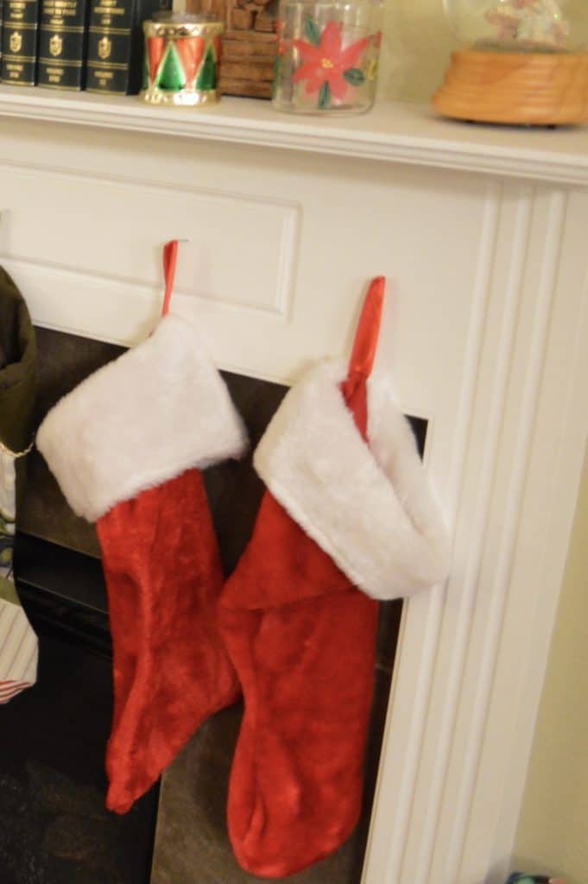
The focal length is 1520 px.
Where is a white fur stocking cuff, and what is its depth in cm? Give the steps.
Pixel: (357, 485)
Edge pixels: (293, 388), (424, 588)
Span in pixels = sqrt((424 - 293)^2 + (588 - 388)^2) = 239 px
Real span ≈ 20.8 cm
Depth = focal length * real span / span in pixels = 1520 * 20.8 / 239 = 132.3 cm
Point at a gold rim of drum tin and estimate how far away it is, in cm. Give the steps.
Pixel: (182, 28)
Edge pixels: (143, 29), (224, 28)
Span in pixels = sqrt((224 - 143)^2 + (29 - 28)^2) = 81 px
Real span ≈ 7.0 cm
Depth = focal length * real span / span in pixels = 1520 * 7.0 / 81 = 131.4 cm
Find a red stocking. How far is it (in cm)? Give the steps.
Pixel: (322, 604)
Edge pixels: (278, 874), (375, 282)
Span in pixels = sqrt((375 - 278)^2 + (874 - 282)^2) = 600 px
Real span ≈ 54.4 cm
Depth = focal length * real span / span in pixels = 1520 * 54.4 / 600 = 137.8 cm
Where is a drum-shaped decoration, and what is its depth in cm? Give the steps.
Pixel: (181, 59)
Edge pixels: (177, 104), (186, 13)
Span in pixels = sqrt((186 - 177)^2 + (104 - 13)^2) = 91 px
Real span ≈ 8.0 cm
Depth = focal length * real span / span in pixels = 1520 * 8.0 / 91 = 133.6 cm
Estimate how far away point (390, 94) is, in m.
1.410
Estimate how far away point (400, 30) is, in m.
1.379
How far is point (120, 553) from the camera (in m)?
1.442
